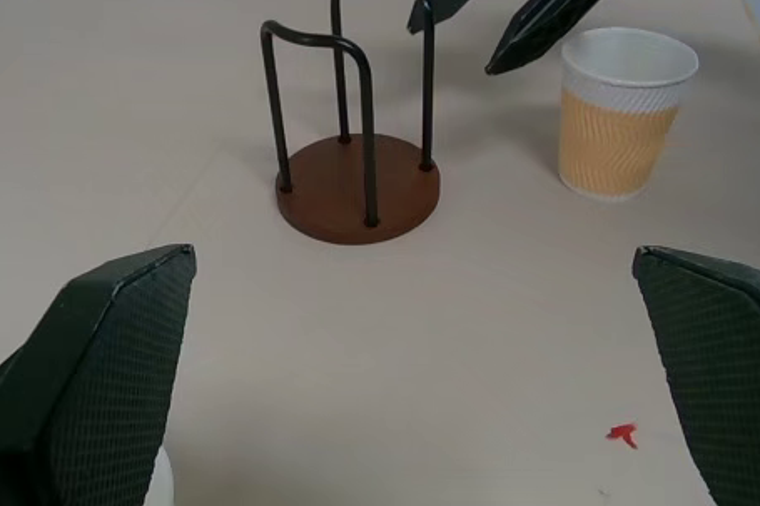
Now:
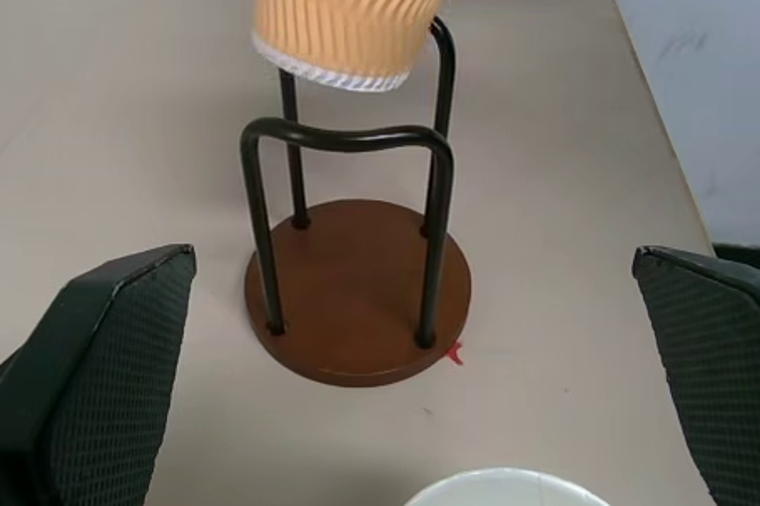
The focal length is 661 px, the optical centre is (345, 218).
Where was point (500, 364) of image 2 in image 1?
[675, 453]
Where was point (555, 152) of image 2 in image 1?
[726, 237]
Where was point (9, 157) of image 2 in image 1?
[188, 202]
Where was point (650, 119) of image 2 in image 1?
out of view
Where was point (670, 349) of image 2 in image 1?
on the gripper
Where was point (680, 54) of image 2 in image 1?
out of view
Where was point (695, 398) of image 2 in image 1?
on the gripper
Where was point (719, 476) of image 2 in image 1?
on the gripper
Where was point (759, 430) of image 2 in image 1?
on the gripper
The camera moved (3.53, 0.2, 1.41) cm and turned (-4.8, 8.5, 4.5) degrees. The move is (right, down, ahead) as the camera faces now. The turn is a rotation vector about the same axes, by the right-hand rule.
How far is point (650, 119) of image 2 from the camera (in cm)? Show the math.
Match in image 1: out of view, so can't triangulate
Estimated depth ~ 39.3 cm
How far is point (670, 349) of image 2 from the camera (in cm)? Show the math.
Match in image 1: it moves with the camera, so can't triangulate
Estimated depth ~ 9.3 cm
